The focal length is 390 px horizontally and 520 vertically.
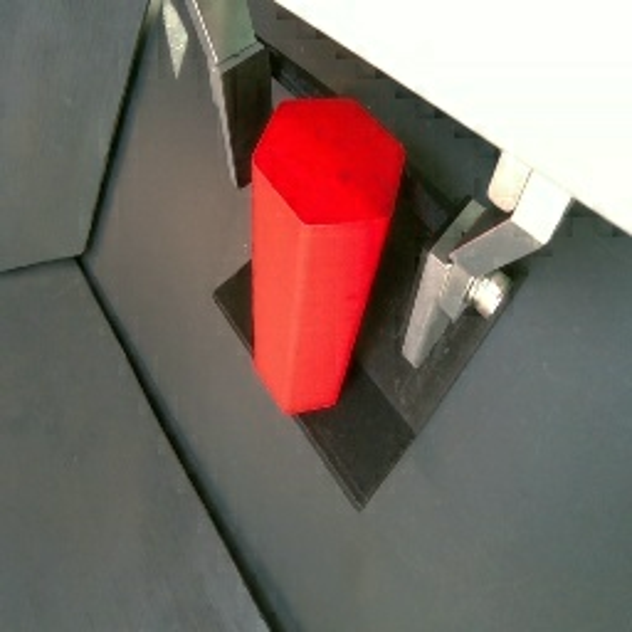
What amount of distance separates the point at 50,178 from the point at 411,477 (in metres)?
0.337

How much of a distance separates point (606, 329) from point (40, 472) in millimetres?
365

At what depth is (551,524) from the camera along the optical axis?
16.8 centimetres

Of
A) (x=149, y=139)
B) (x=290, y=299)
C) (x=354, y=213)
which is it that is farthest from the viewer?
(x=149, y=139)

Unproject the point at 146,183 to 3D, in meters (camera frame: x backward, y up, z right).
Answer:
(-0.306, 0.079, -0.129)

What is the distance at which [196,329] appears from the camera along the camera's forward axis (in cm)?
28.7

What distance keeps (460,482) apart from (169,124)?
0.265m

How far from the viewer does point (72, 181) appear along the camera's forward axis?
328 millimetres

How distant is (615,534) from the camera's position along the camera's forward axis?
0.156 m

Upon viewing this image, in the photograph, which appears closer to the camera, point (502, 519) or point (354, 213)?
point (354, 213)

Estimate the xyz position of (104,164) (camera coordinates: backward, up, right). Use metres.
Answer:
(-0.324, 0.097, -0.173)

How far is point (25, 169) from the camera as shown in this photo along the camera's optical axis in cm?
32.2

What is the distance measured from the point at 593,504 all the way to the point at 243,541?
0.212 metres

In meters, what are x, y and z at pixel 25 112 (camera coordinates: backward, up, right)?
(-0.305, 0.122, -0.226)

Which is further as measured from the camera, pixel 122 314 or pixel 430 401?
pixel 122 314

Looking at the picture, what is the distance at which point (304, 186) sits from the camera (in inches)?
4.49

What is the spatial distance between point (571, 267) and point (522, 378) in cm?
4.1

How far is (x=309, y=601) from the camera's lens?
0.807 feet

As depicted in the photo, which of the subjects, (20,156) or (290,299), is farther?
(20,156)

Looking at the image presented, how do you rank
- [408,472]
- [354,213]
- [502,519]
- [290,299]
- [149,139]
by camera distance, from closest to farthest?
[354,213]
[290,299]
[502,519]
[408,472]
[149,139]

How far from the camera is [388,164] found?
12.1 cm

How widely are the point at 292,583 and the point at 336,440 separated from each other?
11.0 centimetres

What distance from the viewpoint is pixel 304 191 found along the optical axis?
0.113m
